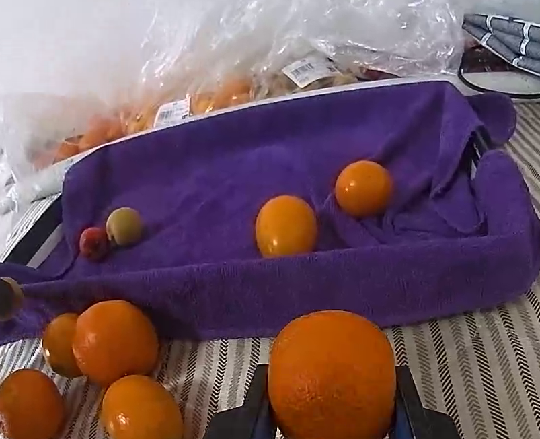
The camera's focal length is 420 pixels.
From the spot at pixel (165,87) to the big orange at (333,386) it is 46.4cm.
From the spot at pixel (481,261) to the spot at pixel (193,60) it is 43.0cm.
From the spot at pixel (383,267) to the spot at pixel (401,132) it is 15.7cm.
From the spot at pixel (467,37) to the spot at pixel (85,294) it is 38.7cm.
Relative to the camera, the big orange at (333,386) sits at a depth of 9.1cm.
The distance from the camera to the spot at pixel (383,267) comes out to 15.3cm.
